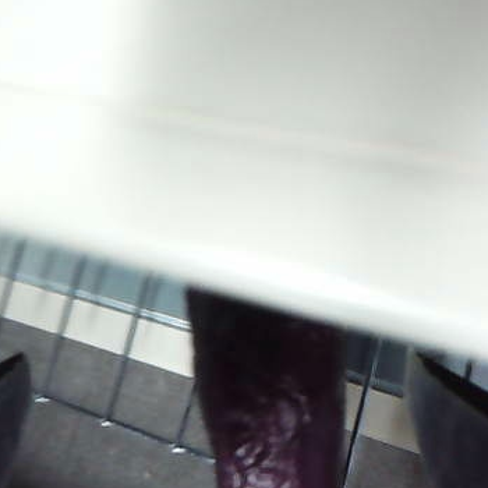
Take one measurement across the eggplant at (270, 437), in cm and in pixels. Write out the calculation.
True span: about 2.6 cm
Opposite edges: (211, 437), (342, 437)
Span in the image = 342 - 211 = 131 px
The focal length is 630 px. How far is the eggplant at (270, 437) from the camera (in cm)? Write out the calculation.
Depth = focal length * true span / span in the image = 630 * 2.6 / 131 = 12.5 cm
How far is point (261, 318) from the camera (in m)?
0.125
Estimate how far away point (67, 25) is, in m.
0.055
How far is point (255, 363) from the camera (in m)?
0.125
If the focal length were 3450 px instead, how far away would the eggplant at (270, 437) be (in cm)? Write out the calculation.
Depth = focal length * true span / span in the image = 3450 * 2.6 / 131 = 68.5 cm
